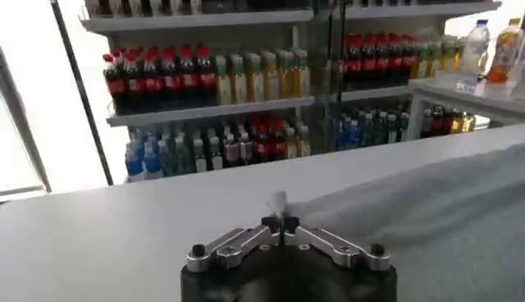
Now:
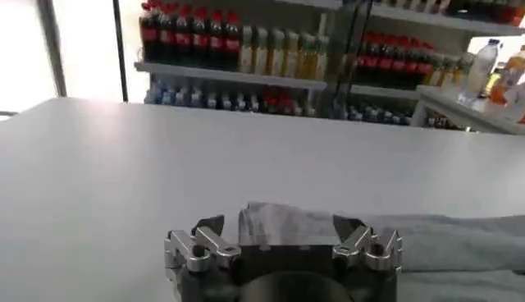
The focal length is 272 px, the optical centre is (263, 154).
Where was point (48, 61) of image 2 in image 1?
[18, 133]
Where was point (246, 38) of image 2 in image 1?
[221, 69]
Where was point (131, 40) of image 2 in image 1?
[102, 93]
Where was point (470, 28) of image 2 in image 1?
[446, 12]
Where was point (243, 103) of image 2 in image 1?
[231, 136]
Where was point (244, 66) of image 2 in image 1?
[224, 97]
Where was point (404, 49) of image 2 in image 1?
[386, 46]
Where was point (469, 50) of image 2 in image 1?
[446, 32]
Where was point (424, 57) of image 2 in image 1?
[407, 49]
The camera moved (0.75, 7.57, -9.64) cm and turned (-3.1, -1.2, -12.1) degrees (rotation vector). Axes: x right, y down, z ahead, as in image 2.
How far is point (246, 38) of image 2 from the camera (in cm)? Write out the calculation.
In image 1: (221, 69)
Lens distortion: small
Corrected for the turn = (221, 69) rotated by (3.1, 1.2, 12.1) degrees = (247, 46)
Disparity in y = 46 - 38 = 8 px, too small to triangulate
Depth by eye ≈ 121.5 cm
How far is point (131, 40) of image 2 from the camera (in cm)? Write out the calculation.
In image 1: (102, 93)
Lens distortion: small
Corrected for the turn = (102, 93) rotated by (3.1, 1.2, 12.1) degrees = (125, 46)
Disparity in x = 125 - 131 = -6 px, too small to triangulate
Depth by eye ≈ 169.5 cm
